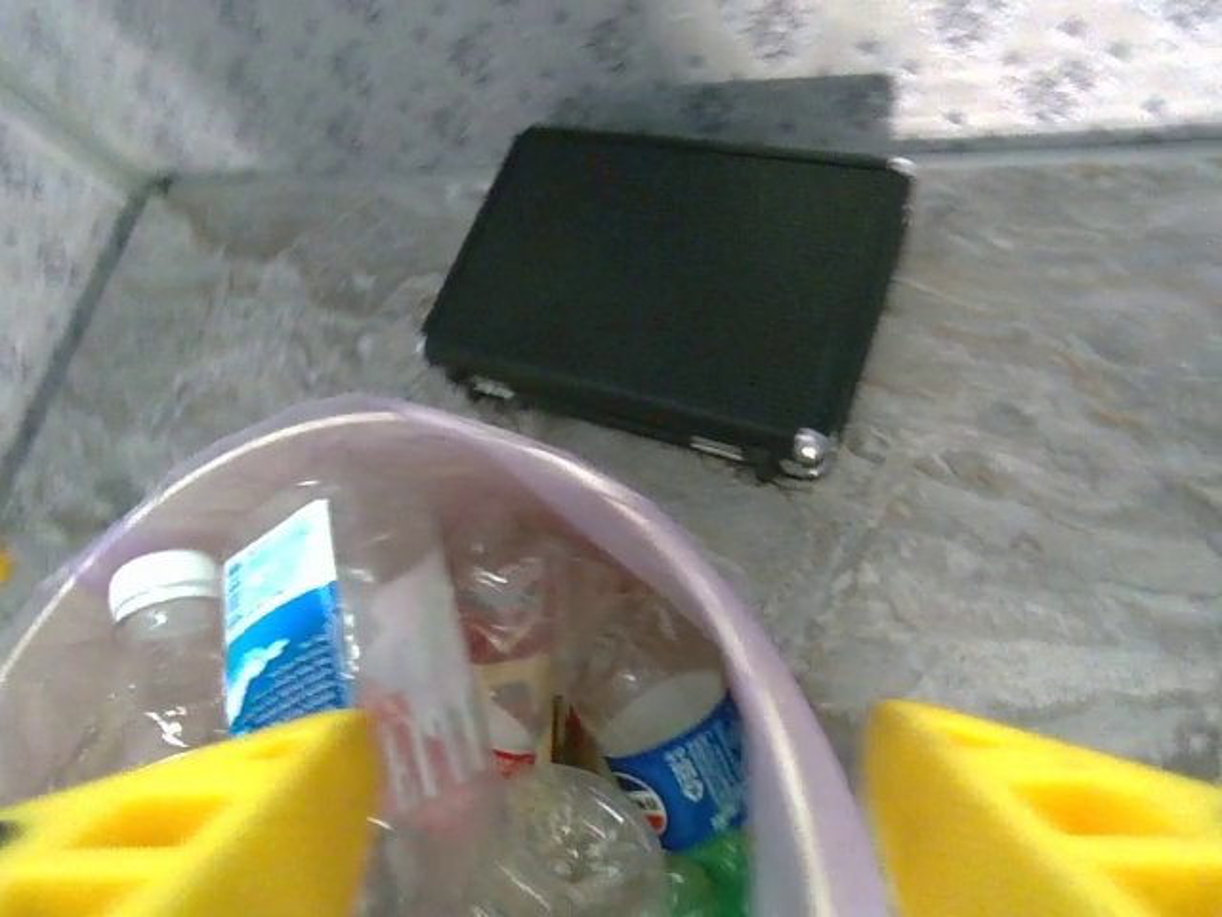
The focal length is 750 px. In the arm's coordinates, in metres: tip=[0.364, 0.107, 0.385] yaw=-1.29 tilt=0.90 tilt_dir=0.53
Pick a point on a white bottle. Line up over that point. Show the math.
White bottle: pixel (167, 591)
Going straight down, the gripper lands at: (818, 774)
Offset right in the picture ≈ -0.170 m
Offset up in the picture ≈ 0.052 m
Picture right, in the arm's axes = (cos(yaw), sin(yaw)) = (cos(-1.29), sin(-1.29)) = (0.277, -0.961)
Picture up, in the arm's axes = (-sin(yaw), cos(yaw)) = (0.961, 0.277)
Move = offset right · picture right + offset up · picture up = -0.170 · (0.277, -0.961) + 0.052 · (0.961, 0.277) = (0.003, 0.178) m
Goal = tip + move = (0.364, 0.107) + (0.003, 0.178) = (0.367, 0.285) m
Distance to move = √(0.003² + 0.178²) = 0.178 m
Already lined up (within 0.02 m)? 0.178 ≥ 0.02, so no
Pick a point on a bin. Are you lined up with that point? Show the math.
Bin: pixel (812, 845)
Going straight down, the gripper lands at: (818, 774)
Offset right in the picture ≈ 0.016 m
Offset up in the picture ≈ -0.016 m
Picture right, in the arm's axes = (cos(yaw), sin(yaw)) = (cos(-1.29), sin(-1.29)) = (0.277, -0.961)
Picture up, in the arm's axes = (-sin(yaw), cos(yaw)) = (0.961, 0.277)
Move = offset right · picture right + offset up · picture up = 0.016 · (0.277, -0.961) + (-0.016) · (0.961, 0.277) = (-0.011, -0.020) m
Goal = tip + move = (0.364, 0.107) + (-0.011, -0.020) = (0.353, 0.087) m
Distance to move = √((-0.011)² + (-0.020)²) = 0.023 m
Lined up (within 0.02 m)? 0.023 ≥ 0.02, so no
